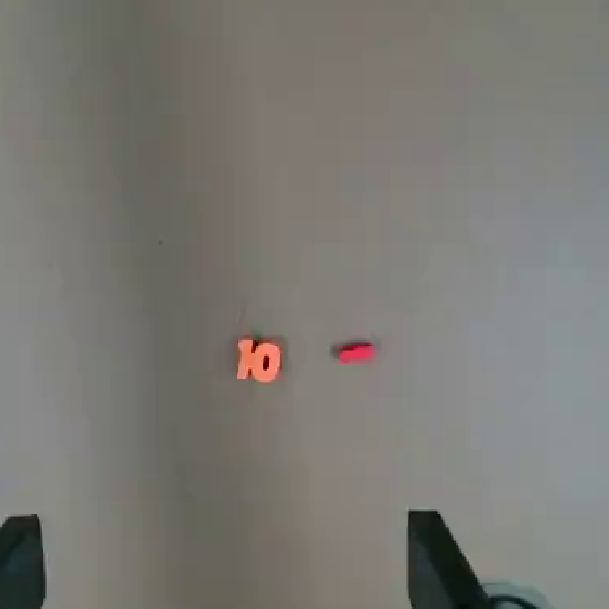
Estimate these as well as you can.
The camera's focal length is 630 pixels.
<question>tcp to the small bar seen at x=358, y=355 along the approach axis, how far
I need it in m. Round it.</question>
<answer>0.42 metres</answer>
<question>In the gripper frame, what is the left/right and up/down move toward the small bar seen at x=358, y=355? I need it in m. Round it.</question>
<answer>right by 0.09 metres, down by 0.05 metres</answer>
